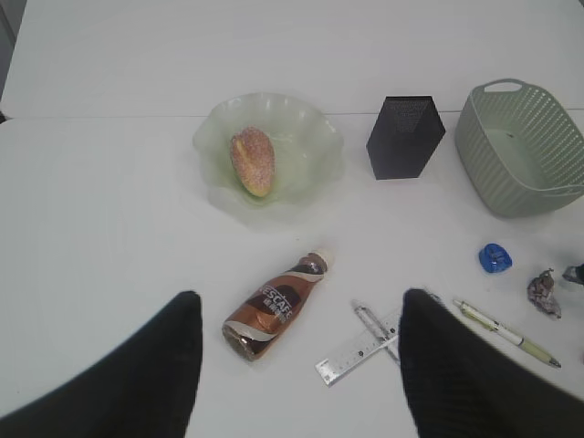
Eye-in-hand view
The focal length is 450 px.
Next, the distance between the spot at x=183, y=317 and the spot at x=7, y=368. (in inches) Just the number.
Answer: 20.3
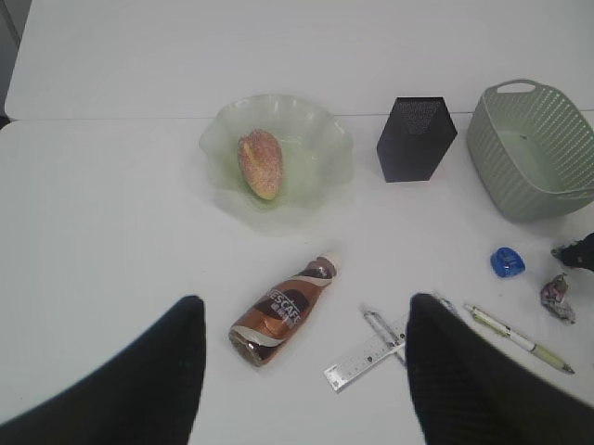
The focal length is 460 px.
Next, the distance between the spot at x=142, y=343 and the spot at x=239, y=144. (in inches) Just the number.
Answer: 22.2
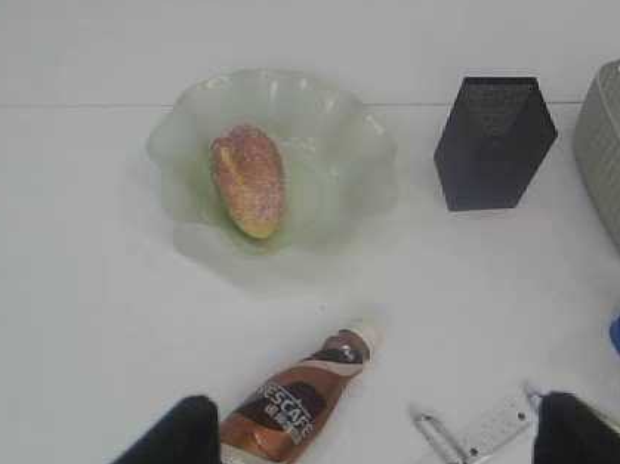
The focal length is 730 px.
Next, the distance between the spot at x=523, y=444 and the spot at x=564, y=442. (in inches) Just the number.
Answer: 20.3
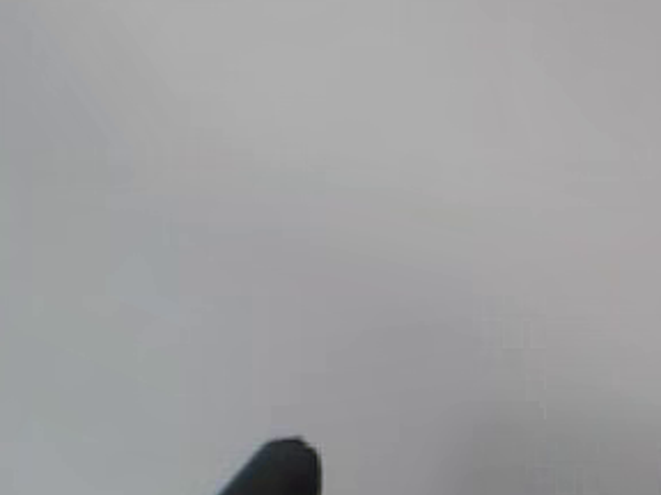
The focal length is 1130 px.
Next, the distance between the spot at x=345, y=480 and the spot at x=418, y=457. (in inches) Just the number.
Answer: 0.9
